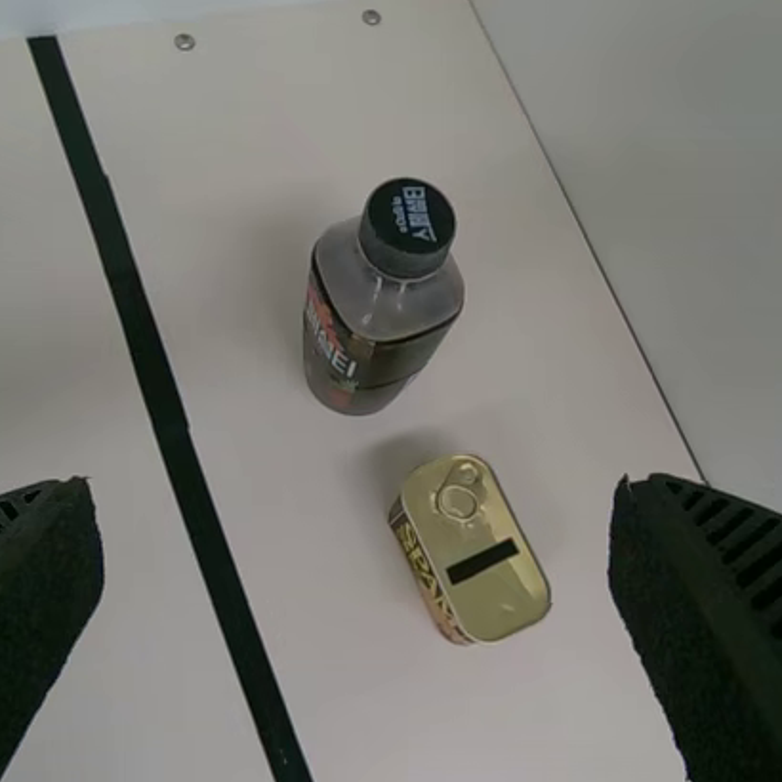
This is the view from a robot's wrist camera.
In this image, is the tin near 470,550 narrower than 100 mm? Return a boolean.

true

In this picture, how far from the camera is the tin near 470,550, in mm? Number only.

399

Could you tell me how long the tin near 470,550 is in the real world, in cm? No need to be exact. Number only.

10

